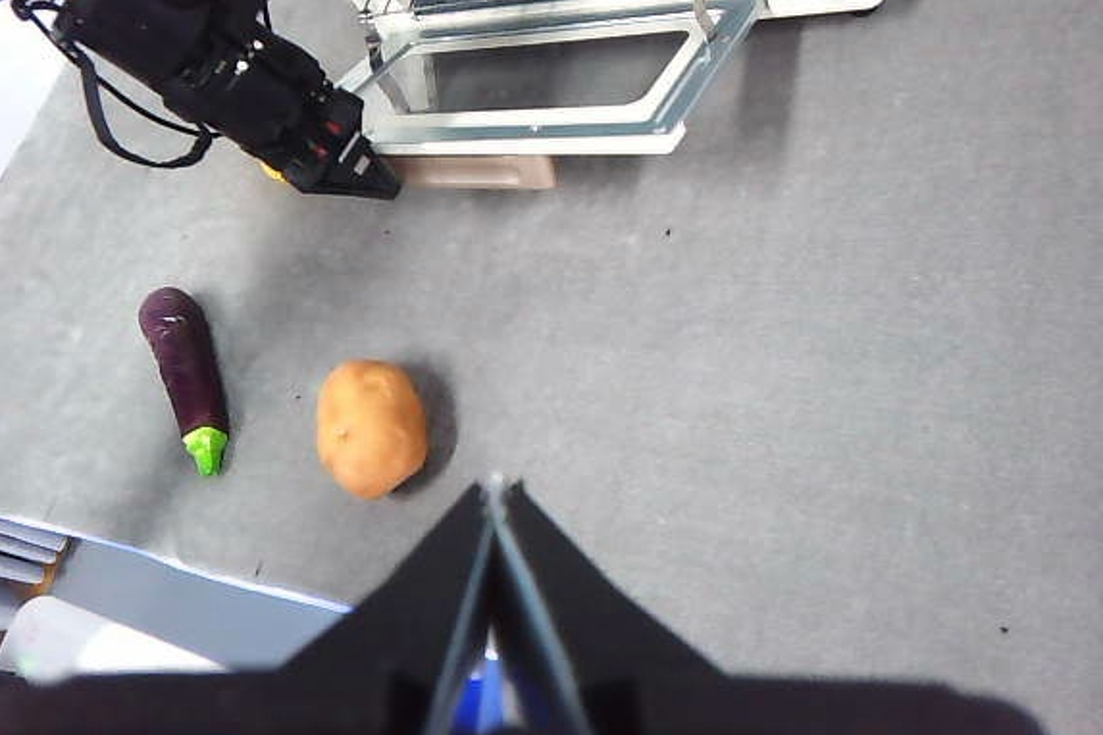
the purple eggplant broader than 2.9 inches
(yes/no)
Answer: No
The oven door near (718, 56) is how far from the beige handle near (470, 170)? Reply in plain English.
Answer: It comes to 6.6 inches.
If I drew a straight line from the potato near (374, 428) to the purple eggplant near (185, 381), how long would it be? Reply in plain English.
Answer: 7.7 inches
